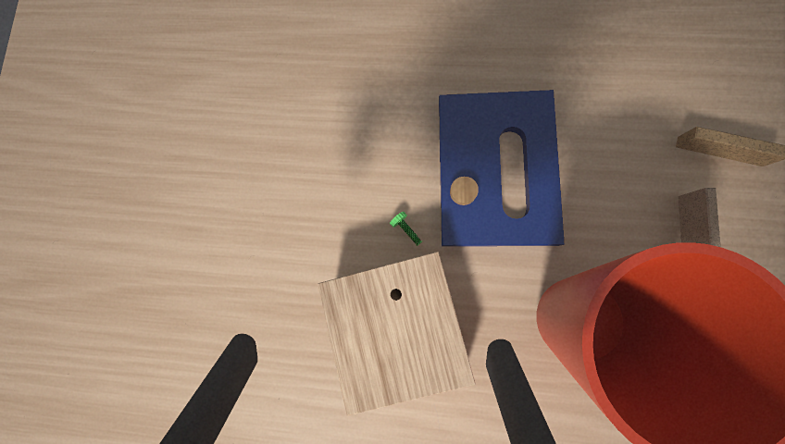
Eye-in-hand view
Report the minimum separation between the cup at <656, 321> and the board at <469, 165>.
approx. 0.02 m
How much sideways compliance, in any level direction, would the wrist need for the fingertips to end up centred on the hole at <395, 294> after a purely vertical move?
approx. 0.02 m
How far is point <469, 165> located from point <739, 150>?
approx. 0.19 m
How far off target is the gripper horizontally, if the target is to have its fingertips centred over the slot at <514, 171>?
approx. 0.14 m
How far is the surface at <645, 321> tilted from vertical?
approx. 8°
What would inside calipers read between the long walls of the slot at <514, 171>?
approx. 0.02 m
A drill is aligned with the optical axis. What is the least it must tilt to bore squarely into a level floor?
approx. 10°
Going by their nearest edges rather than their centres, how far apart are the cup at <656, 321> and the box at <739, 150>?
approx. 0.12 m
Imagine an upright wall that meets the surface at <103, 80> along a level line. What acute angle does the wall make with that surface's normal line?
approx. 0°
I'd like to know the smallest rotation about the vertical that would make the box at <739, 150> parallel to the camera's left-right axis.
approx. 16°
